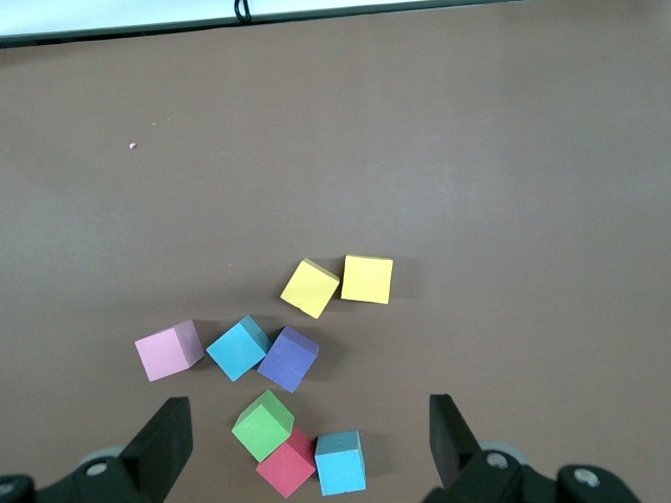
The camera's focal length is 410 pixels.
### Which way should I push the yellow cube at pixel (308, 292) to get it closer to the pink block at pixel (169, 351): right or left, from the camera's view?
left

### Which way should I push the pink block at pixel (169, 351) to get it closer to the yellow cube at pixel (308, 292): left or right, from the camera's view?
right

### Should a hand pushing the light blue cube at pixel (243, 346) toward the gripper rest on its left side, camera's view?
yes

### In image coordinates where y increases downward, which object has the smaller y value: the green cube at pixel (264, 424) or the yellow cube at pixel (308, 292)?
the yellow cube

### Viewed upside down, would the green cube at pixel (264, 424) look higher in the photo than the yellow cube at pixel (308, 292)?
yes

